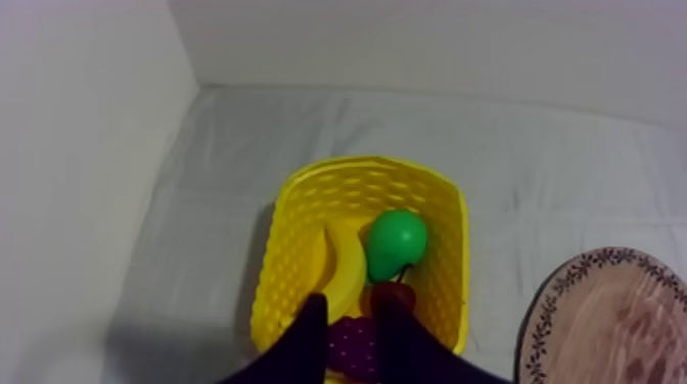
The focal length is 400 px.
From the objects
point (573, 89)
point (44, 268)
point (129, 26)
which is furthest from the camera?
point (573, 89)

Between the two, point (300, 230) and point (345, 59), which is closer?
point (300, 230)

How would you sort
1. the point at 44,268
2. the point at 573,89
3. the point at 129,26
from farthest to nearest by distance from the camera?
the point at 573,89 → the point at 129,26 → the point at 44,268

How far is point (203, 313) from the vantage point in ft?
1.505

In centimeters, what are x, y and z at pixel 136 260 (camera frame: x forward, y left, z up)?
(49.8, 29.1, -9.2)

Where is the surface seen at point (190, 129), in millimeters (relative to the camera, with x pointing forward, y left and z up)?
(617, 253, 110)

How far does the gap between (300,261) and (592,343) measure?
1.231 ft

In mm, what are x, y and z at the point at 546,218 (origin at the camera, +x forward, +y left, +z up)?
(495, -281, -31)

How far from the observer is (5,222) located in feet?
0.890

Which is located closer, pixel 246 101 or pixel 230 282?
pixel 230 282

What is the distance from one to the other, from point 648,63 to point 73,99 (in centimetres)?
83.0

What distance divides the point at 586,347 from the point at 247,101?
62.4 centimetres

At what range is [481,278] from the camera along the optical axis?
1.509 feet

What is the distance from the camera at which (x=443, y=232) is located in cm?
40.8

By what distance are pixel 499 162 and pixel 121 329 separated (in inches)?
22.81

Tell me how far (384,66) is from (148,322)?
51.2 cm

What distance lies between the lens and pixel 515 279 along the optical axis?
0.454m

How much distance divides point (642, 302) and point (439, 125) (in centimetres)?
40.6

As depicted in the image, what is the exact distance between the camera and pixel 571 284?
1.425 feet

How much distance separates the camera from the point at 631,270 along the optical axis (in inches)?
17.08

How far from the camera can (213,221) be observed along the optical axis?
527 millimetres

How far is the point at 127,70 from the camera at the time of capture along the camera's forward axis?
0.459m

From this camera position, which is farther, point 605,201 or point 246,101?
point 246,101
